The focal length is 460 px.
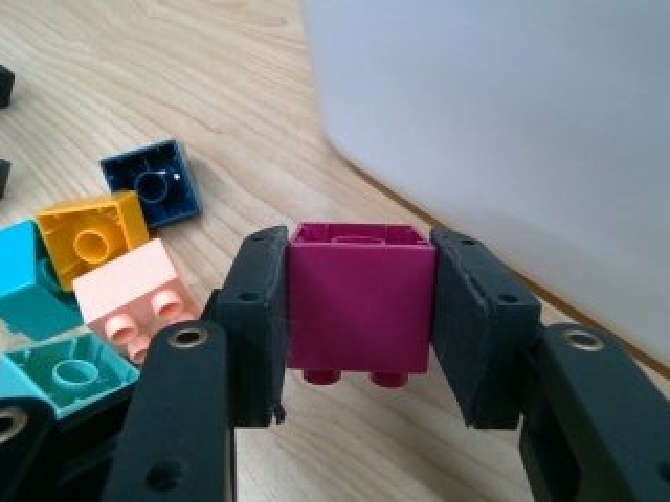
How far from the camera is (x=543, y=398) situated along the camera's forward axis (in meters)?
0.073

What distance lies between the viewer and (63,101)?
25.9 centimetres

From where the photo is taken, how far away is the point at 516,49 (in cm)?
10.3

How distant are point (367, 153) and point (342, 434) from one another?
10.4 centimetres

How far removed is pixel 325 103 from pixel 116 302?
10.7 cm

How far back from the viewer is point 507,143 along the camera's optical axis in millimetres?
123

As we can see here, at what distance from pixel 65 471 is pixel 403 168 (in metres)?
0.139

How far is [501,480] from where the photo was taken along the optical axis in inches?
5.23

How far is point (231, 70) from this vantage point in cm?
26.2

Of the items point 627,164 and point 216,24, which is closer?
point 627,164

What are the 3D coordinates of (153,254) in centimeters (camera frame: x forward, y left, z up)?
(15.0, 6.1, -0.1)

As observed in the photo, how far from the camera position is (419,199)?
0.571 feet

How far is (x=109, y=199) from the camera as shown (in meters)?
0.166

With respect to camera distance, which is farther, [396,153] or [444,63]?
[396,153]

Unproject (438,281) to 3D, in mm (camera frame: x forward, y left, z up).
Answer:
(100, -22, -7)

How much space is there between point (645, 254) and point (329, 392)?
0.323 feet

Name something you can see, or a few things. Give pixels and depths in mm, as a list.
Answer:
- magenta brick (356, 293): 102 mm

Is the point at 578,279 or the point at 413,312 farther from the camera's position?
the point at 578,279
